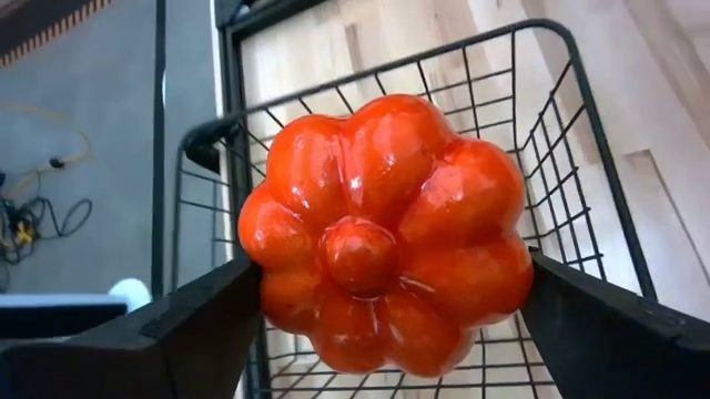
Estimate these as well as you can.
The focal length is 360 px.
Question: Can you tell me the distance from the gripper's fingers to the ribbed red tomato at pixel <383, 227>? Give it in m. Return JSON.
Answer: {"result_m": 0.03}

